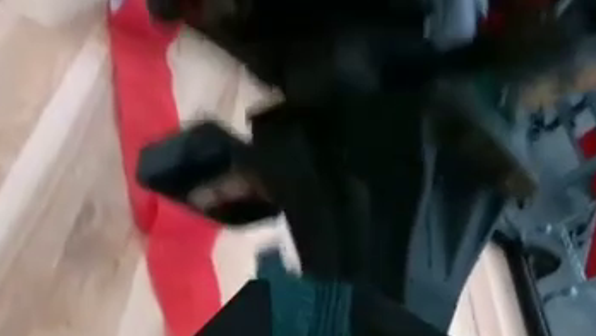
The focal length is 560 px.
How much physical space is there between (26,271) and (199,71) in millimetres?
250

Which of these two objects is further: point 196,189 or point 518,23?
point 196,189

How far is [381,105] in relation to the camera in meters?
0.148

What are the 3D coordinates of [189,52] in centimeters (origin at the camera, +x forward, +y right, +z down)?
(47.8, -9.4, -9.8)

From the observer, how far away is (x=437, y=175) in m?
0.142

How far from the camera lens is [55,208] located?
0.304 meters

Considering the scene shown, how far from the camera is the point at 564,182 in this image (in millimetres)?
3348

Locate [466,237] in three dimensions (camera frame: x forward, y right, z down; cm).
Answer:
(14.5, 4.3, 1.8)

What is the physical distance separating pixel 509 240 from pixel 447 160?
1.974 feet

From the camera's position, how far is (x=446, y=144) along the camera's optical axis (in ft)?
0.473

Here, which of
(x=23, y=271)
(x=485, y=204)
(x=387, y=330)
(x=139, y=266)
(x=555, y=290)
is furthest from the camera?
(x=555, y=290)

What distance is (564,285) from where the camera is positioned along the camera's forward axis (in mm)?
2875

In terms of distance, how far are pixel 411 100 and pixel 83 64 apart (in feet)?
0.998

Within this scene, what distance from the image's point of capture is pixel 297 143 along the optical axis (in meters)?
0.159

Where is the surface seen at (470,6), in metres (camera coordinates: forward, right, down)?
(0.149, 0.044, -0.041)

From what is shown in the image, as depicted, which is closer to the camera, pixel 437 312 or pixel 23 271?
pixel 437 312

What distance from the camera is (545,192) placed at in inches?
134.99

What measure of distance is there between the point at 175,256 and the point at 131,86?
13.7 centimetres

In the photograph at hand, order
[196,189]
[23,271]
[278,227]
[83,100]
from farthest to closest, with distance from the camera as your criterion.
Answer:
1. [278,227]
2. [83,100]
3. [23,271]
4. [196,189]

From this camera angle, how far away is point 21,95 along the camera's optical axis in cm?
33.3

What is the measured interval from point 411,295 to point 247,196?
91 mm

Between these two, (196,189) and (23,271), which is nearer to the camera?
(196,189)
